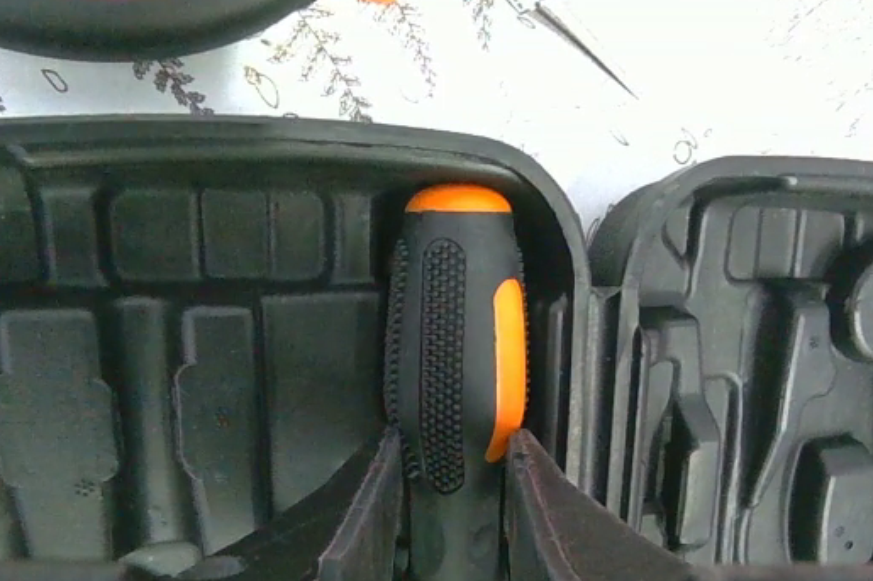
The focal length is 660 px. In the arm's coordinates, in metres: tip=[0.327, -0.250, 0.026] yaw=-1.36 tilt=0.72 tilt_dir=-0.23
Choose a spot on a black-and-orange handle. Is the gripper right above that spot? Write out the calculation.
Black-and-orange handle: at (456, 320)
Where the gripper would land: (449, 445)
Error right in the image ≈ -0.002 m
Error up in the image ≈ 0.030 m
Image right, in the arm's axes = (cos(yaw), sin(yaw)) = (cos(-1.36), sin(-1.36)) = (0.209, -0.978)
Image up, in the arm's axes = (-sin(yaw), cos(yaw)) = (0.978, 0.209)
Move = error right × image right + error up × image up = -0.002 × (0.209, -0.978) + 0.030 × (0.978, 0.209) = (0.029, 0.008) m
Target = tip + move = (0.327, -0.250) + (0.029, 0.008) = (0.356, -0.242) m
Distance to move = √(0.029² + 0.008²) = 0.030 m
Lined up (within 0.02 m)? 0.030 ≥ 0.02, so no
